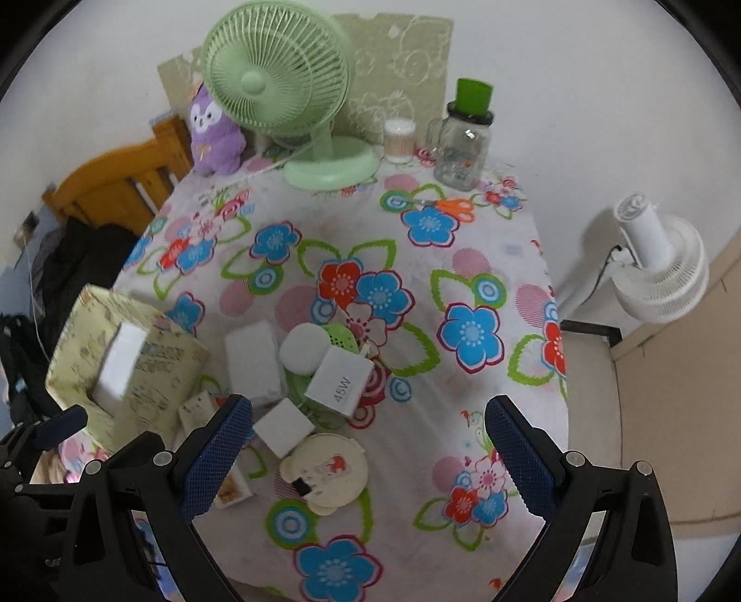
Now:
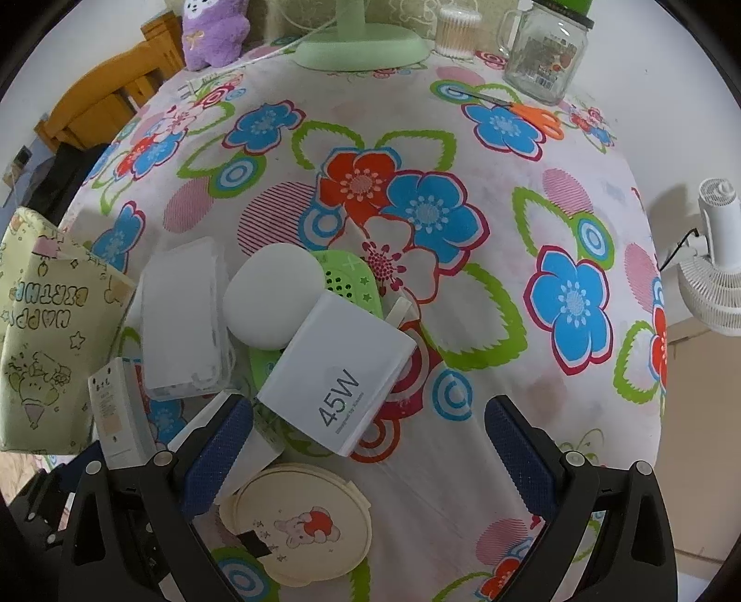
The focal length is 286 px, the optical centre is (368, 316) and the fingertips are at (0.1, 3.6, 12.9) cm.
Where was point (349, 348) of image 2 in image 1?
[345, 368]
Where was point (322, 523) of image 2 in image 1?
[340, 463]
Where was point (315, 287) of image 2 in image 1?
[326, 344]
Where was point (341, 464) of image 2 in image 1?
[345, 431]
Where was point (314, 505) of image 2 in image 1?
[334, 453]
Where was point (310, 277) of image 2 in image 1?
[323, 339]
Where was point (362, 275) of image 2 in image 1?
[348, 335]
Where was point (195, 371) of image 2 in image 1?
[269, 389]
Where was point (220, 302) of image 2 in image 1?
[277, 355]
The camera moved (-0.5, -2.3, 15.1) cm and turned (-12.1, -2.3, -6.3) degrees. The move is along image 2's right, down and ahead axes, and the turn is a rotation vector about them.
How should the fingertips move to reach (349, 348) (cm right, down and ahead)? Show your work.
Match in image 1: (345, 368)
Lens distortion: small
Without the rotation = (345, 368) rotated by (12.1, 2.3, 6.3) degrees = (355, 305)
Shift in y = 305 - 348 = -43 px
Pixels from centre = 305 - 316 = -11 px
Depth = (focal length * move down - pixels from centre * move ahead) / shift = (286 * (-2.3) - (-11) * 15.1) / (-43) = (-657.8 - (-166.1)) / (-43) = -491.7 / (-43) = 11.4 cm
Right of the camera = (x - centre x) * depth / focal length = (349 - 368) * 11.4 / 286 = -0.8 cm
Down from the camera = (y - centre y) * depth / focal length = (348 - 316) * 11.4 / 286 = 1.3 cm
Offset = (right, down, depth) - fingertips = (-0.8, 1.3, 11.4) - (0.1, 3.6, 12.9) = (-0.9, -2.3, -1.5) cm
Is that point where the fingertips would close? no
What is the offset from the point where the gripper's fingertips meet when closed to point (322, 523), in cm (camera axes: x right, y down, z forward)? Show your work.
Match in image 1: (340, 463)
Lens distortion: too large to triangulate
Depth by eye: about 11.4 cm
Right of the camera: about -2.3 cm
Down from the camera: about 10.3 cm
Offset = (right, down, depth) - fingertips = (-2.3, 10.3, 11.4) - (0.1, 3.6, 12.9) = (-2.4, 6.7, -1.5) cm
Is that point where the fingertips would close? no
